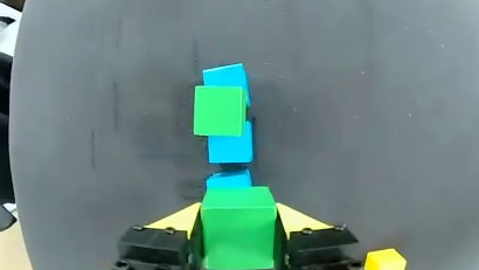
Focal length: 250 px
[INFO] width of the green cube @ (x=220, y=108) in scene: 0.03m
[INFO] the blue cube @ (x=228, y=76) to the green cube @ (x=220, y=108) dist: 0.04m
